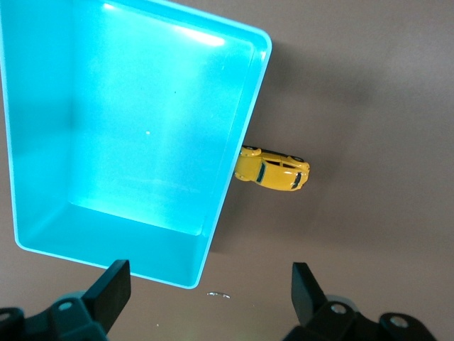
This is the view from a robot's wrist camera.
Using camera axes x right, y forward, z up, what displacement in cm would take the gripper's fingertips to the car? (6.8, 20.0, 6.8)
